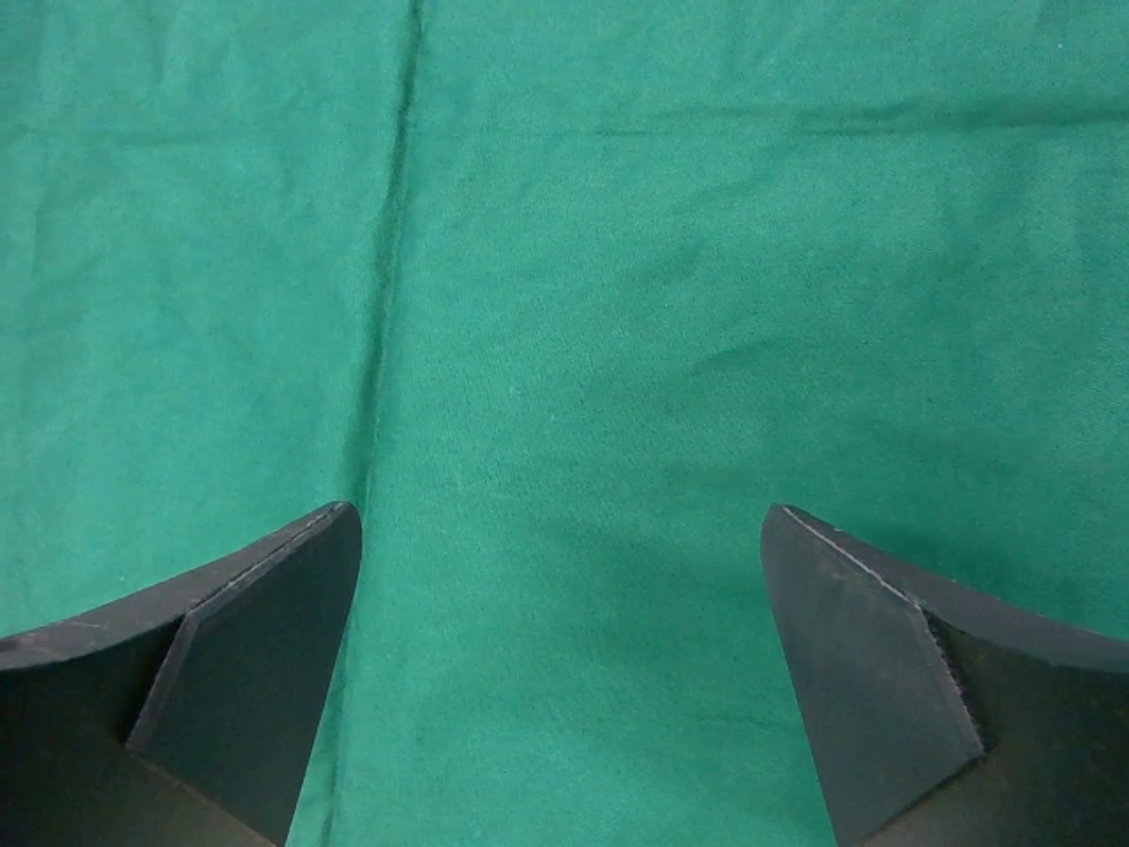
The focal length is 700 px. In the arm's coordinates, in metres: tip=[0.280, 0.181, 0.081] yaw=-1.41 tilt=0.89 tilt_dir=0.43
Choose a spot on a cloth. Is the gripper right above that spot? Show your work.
Cloth: at (567, 286)
Going straight down, the gripper lands at: (628, 475)
Offset right in the picture: about -0.021 m
Offset up in the picture: about 0.062 m
Picture right, in the arm's axes = (cos(yaw), sin(yaw)) = (cos(-1.41), sin(-1.41)) = (0.160, -0.987)
Picture up, in the arm's axes = (-sin(yaw), cos(yaw)) = (0.987, 0.160)
Move = offset right * picture right + offset up * picture up = -0.021 * (0.160, -0.987) + 0.062 * (0.987, 0.160) = (0.058, 0.031) m
Target = tip + move = (0.280, 0.181) + (0.058, 0.031) = (0.338, 0.212) m
Length of the move = sqrt(0.058^2 + 0.031^2) = 0.066 m
Lined up (within 0.02 m)? 0.066 >= 0.02, so no
